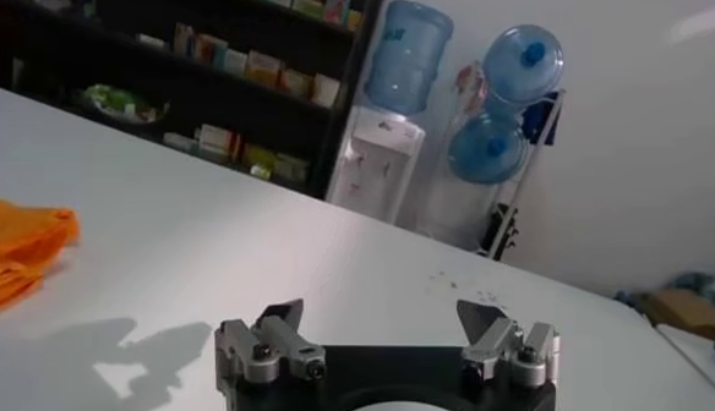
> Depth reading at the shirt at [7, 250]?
Approx. 11.4in.
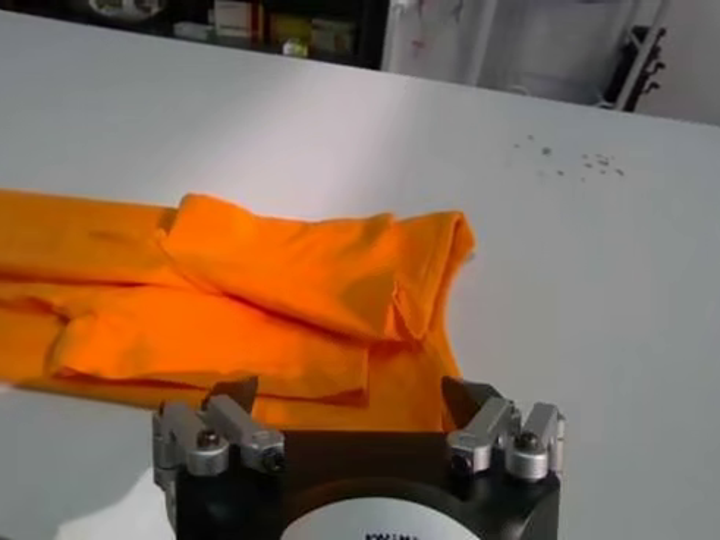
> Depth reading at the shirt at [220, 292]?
Approx. 11.7in.
